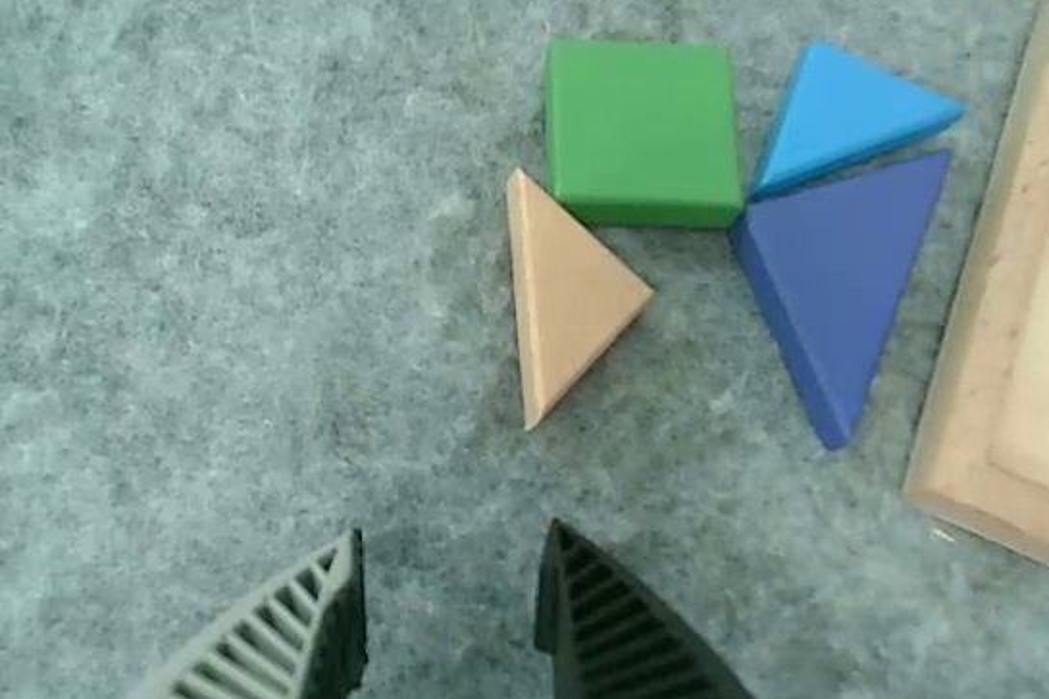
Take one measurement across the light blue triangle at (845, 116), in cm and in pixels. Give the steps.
Real span ≈ 2.5 cm
Edges: (817, 43), (862, 160)
Span in the image = √((862 - 817)² + (160 - 43)²) = 125 px
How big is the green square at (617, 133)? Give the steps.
Real span ≈ 3.5 cm
Edges: (547, 133), (736, 133)
Span in the image = 736 - 547 = 189 px
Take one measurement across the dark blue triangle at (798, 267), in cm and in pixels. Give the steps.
Real span ≈ 3.1 cm
Edges: (735, 245), (898, 303)
Span in the image = √((898 - 735)² + (303 - 245)²) = 173 px
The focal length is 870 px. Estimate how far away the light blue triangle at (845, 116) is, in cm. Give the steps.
Distance from the camera = focal length · real span / span in the image = 870 · 2.5 / 125 = 17.4 cm
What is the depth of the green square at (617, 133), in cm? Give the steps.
Distance from the camera = focal length · real span / span in the image = 870 · 3.5 / 189 = 16.1 cm
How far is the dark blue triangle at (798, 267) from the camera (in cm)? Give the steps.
Distance from the camera = focal length · real span / span in the image = 870 · 3.1 / 173 = 15.6 cm
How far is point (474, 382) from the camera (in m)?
0.157
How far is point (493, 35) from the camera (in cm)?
17.5
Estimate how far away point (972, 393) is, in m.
0.158
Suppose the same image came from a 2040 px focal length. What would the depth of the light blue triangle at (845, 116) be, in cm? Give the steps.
Distance from the camera = focal length · real span / span in the image = 2040 · 2.5 / 125 = 40.8 cm
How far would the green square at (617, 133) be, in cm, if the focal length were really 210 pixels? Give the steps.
Distance from the camera = focal length · real span / span in the image = 210 · 3.5 / 189 = 3.9 cm
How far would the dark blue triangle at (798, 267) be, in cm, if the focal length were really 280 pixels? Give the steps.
Distance from the camera = focal length · real span / span in the image = 280 · 3.1 / 173 = 5.0 cm
